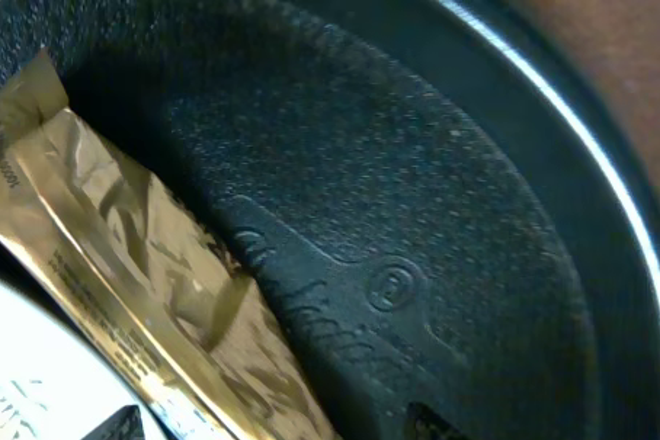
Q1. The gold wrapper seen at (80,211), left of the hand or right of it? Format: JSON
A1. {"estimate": "left"}

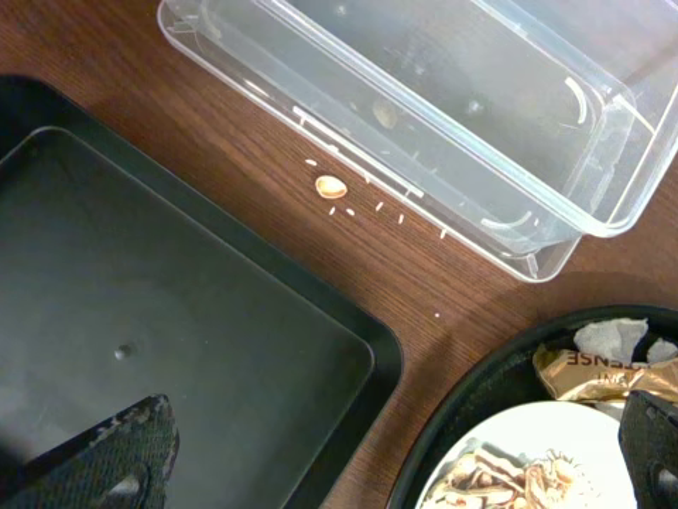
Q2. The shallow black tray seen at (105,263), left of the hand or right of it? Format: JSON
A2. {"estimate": "left"}

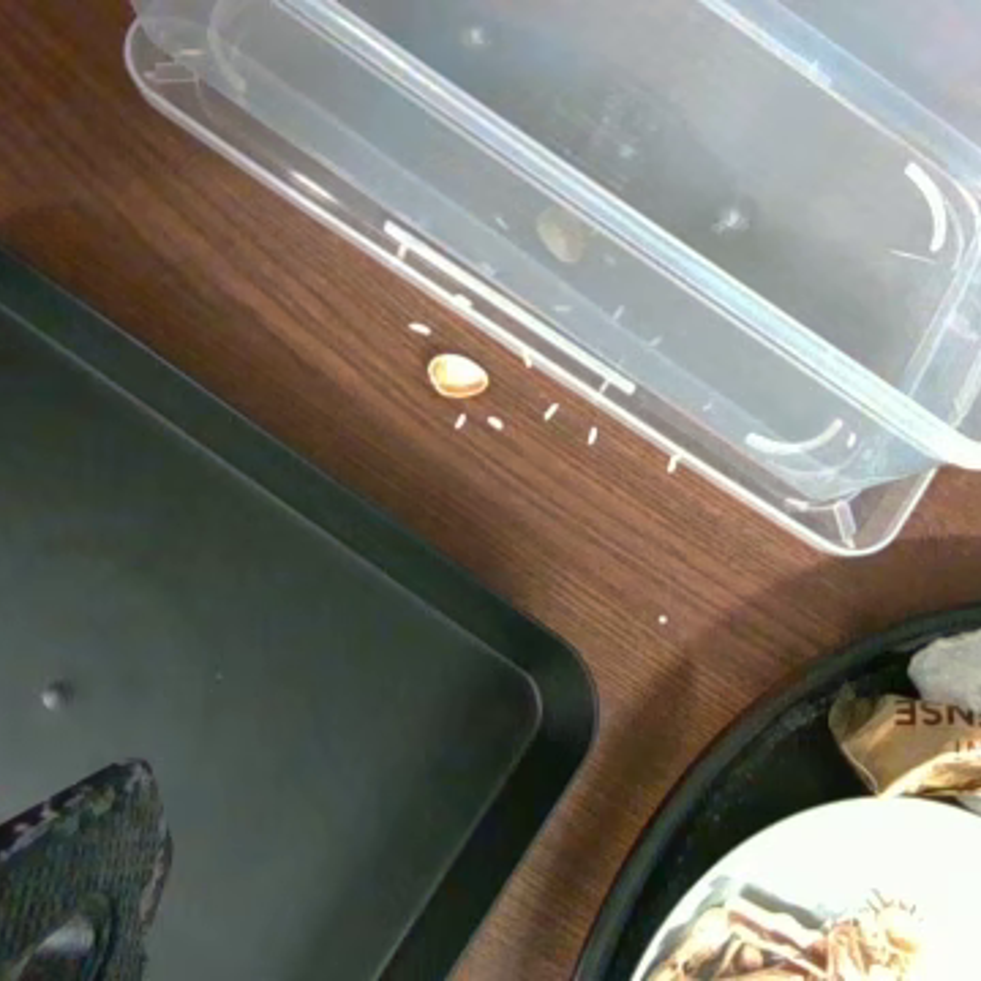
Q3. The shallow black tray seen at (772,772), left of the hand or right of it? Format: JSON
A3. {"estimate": "right"}

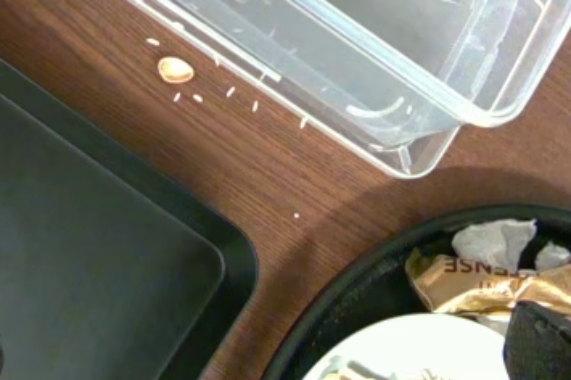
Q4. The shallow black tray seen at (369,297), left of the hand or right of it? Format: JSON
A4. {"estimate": "right"}

